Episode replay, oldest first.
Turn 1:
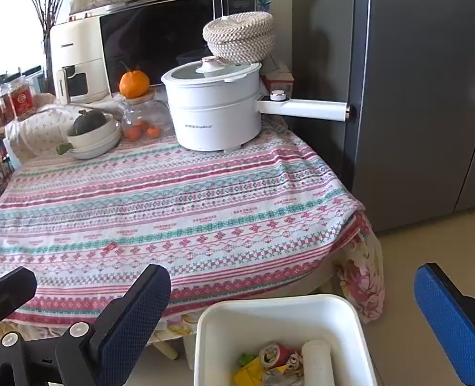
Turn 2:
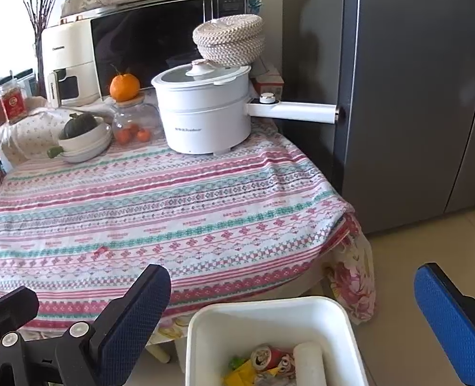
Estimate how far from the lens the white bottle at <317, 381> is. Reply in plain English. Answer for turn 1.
I'd estimate 39.2 centimetres.

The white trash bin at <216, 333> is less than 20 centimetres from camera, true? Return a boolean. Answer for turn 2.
false

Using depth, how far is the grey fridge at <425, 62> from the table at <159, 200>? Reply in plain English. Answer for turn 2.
I get 63.8 centimetres.

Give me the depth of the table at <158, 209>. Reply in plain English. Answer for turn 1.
The table at <158, 209> sits about 53.7 centimetres away.

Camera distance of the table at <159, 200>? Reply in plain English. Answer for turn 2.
Estimated at 56.2 centimetres.

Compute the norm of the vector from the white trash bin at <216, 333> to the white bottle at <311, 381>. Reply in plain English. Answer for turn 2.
Close to 17.4 centimetres.

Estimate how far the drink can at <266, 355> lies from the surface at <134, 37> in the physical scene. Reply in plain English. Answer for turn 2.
Roughly 82.0 centimetres in a straight line.

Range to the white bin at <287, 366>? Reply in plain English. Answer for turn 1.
I'd estimate 42.9 centimetres.

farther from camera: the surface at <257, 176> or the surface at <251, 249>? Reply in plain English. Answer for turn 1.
The surface at <257, 176> is more distant.

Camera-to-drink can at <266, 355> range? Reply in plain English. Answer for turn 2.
Around 44.7 centimetres.

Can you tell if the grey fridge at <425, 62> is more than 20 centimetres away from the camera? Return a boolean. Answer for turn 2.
true

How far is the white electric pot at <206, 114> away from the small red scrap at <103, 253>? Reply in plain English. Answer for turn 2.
It comes to 34.6 centimetres.

